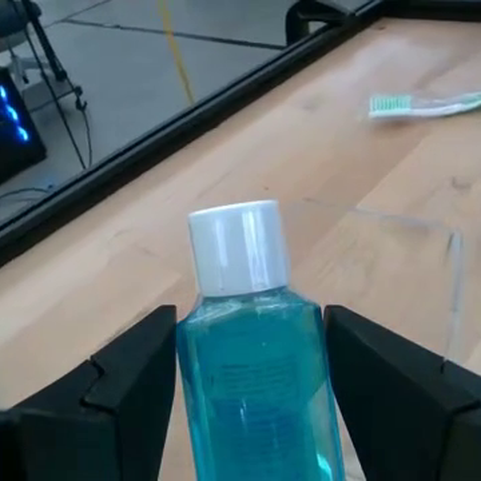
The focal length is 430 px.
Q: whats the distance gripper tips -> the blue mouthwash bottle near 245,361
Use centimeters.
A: About 1.8 centimetres.
